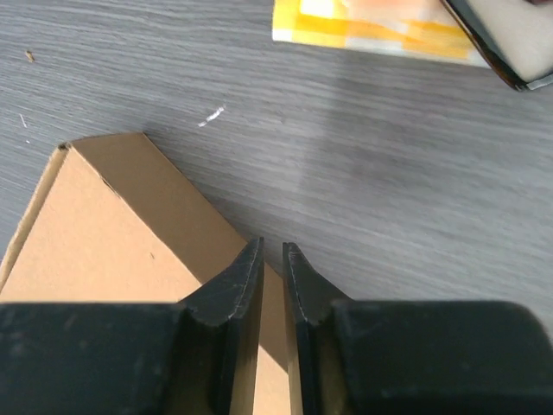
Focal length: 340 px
the surface at (191,27) range from camera: 18.8cm
shallower of the surface at (34,80) and the surface at (106,160): the surface at (106,160)
Distance (the surface at (444,61), the surface at (34,80)): 28.1cm
depth to the surface at (493,111): 14.6cm
depth to the surface at (354,260): 20.0cm
nearer to lens (the surface at (444,61) / the surface at (228,245)): the surface at (444,61)
Distance (the surface at (493,111), the surface at (354,260)): 10.3cm
